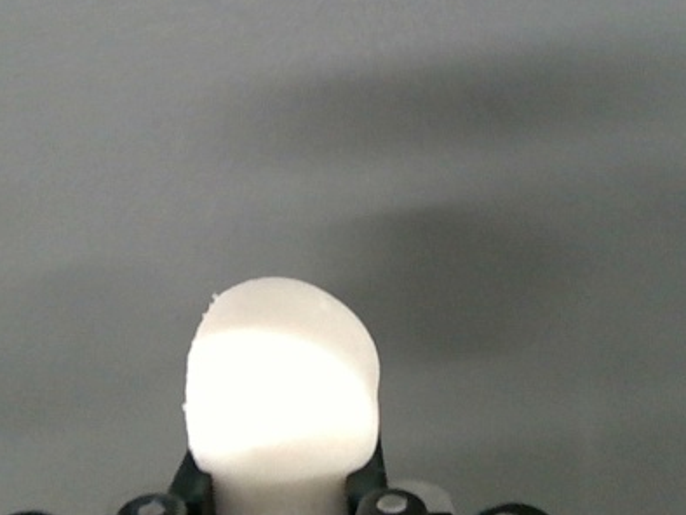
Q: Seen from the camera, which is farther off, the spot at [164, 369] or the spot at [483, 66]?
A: The spot at [164, 369].
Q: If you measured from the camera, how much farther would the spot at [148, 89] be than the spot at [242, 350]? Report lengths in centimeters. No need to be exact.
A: ~11 cm.
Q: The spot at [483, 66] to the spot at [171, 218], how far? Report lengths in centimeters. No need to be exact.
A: ~13 cm.
